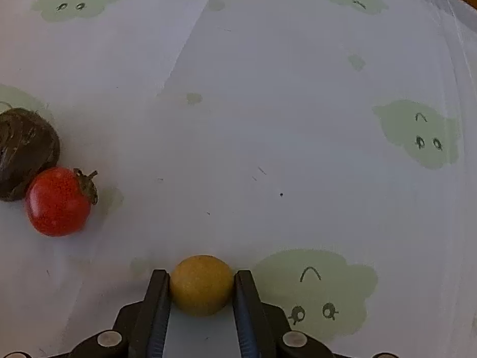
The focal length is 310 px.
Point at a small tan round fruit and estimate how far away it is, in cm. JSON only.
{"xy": [201, 286], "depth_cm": 10.8}
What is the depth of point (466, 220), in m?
0.133
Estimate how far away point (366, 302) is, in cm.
12.2
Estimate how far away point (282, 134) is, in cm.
14.3
